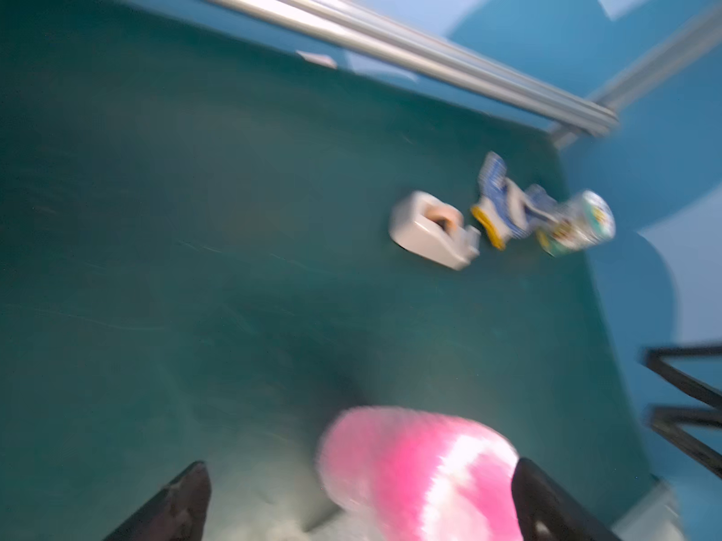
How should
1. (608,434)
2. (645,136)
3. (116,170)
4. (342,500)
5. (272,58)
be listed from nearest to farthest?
1. (342,500)
2. (116,170)
3. (272,58)
4. (608,434)
5. (645,136)

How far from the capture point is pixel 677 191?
1.702 feet

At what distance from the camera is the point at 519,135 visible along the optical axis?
594mm

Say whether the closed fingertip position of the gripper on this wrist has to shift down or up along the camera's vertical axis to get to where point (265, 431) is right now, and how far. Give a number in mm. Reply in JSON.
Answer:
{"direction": "down", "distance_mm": 89}

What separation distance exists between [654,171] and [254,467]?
29.97 inches

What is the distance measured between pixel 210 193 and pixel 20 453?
0.236 meters

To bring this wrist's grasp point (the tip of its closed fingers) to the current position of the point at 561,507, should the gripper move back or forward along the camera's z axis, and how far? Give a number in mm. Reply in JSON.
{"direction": "back", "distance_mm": 25}

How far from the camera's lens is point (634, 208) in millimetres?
564

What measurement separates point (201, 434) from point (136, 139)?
0.266 m

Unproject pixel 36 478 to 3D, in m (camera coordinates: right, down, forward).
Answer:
(-0.230, 0.138, 0.211)

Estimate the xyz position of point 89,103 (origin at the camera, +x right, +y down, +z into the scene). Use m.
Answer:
(-0.252, -0.145, 0.286)

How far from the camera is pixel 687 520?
51.4cm

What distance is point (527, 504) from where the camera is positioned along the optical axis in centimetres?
8.0

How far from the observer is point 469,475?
177mm

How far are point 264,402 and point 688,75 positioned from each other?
80.7cm

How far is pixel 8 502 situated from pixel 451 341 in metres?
0.419

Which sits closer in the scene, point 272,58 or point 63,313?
point 63,313

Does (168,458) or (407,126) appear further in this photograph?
(407,126)

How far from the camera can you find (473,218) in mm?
481

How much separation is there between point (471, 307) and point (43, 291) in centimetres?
45.5

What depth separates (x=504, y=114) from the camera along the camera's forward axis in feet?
1.924

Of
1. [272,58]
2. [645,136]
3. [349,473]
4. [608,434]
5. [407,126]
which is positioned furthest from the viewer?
[645,136]

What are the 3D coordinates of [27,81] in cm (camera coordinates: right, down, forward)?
(-29.1, -15.5, 26.9)

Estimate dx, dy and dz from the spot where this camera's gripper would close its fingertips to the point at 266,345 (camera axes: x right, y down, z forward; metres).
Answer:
(-0.095, 0.018, 0.206)

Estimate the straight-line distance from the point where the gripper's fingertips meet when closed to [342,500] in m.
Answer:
0.205

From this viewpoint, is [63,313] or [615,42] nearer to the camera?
[63,313]

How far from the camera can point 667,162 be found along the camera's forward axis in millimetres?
532
